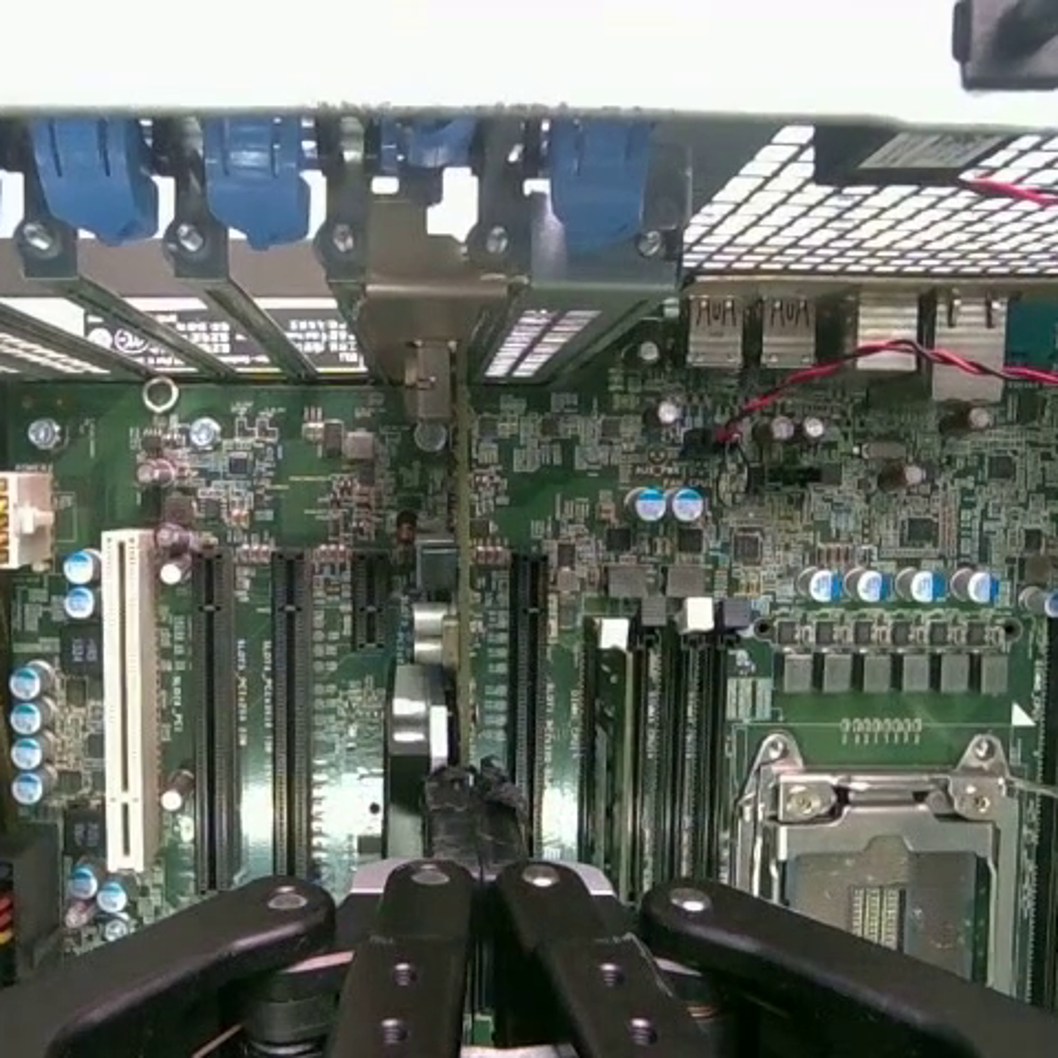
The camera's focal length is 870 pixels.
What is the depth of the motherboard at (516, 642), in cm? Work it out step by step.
True size ≈ 27.4 cm
Edge pixels: (14, 620), (1049, 666)
Size in pixels = √((1049 - 14)² + (666 - 620)²) = 1036 px
Distance = focal length · true size / size in pixels = 870 · 27.4 / 1036 = 23.0 cm
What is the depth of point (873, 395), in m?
0.223
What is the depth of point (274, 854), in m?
0.230
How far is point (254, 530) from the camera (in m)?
0.226
